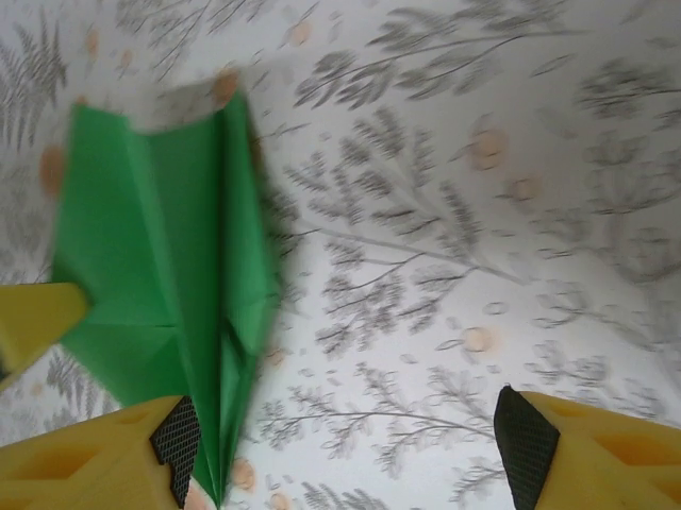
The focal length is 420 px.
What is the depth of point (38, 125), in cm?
31.0
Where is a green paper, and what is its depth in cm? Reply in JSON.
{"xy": [162, 239], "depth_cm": 16.3}
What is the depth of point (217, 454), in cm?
20.0
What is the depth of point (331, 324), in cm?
18.1
